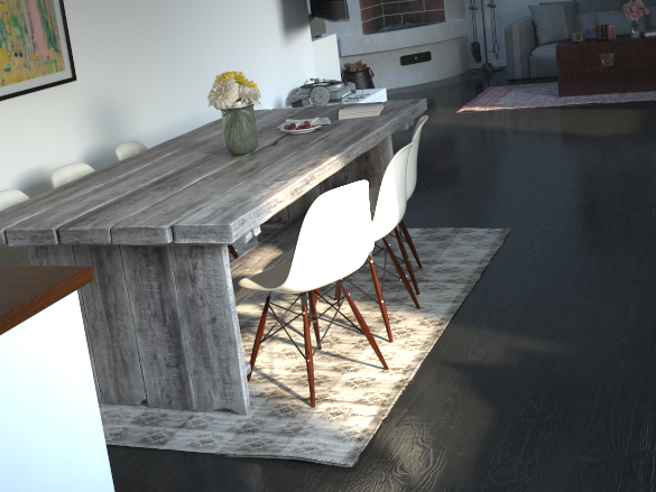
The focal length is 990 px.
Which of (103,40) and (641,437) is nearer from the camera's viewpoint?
(641,437)

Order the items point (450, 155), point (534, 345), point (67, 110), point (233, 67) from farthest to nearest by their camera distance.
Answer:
1. point (450, 155)
2. point (233, 67)
3. point (67, 110)
4. point (534, 345)

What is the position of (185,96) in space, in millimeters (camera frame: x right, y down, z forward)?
(-895, -938, 6186)

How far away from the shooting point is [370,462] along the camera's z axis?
127 inches

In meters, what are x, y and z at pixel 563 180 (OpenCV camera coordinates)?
(1.50, -0.42, 6.44)

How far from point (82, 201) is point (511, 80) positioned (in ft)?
26.4

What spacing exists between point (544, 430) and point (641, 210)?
105 inches

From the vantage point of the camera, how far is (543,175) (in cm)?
665

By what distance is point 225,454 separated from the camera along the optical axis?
337cm

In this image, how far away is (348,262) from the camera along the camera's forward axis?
143 inches

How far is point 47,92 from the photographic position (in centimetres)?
490

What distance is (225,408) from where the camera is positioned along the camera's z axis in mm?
3660

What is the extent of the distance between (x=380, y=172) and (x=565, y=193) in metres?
1.46

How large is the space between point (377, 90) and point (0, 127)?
389 centimetres

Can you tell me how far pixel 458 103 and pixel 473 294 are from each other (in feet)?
18.5

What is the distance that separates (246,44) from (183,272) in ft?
12.3

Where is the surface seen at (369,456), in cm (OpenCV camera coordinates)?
(13, 68, 325)

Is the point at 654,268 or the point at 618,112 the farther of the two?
the point at 618,112

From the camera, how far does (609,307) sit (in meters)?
4.27

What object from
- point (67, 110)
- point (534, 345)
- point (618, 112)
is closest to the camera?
point (534, 345)

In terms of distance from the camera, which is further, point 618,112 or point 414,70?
point 414,70

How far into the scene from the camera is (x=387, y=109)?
16.7 ft

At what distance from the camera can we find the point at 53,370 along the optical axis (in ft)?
7.59
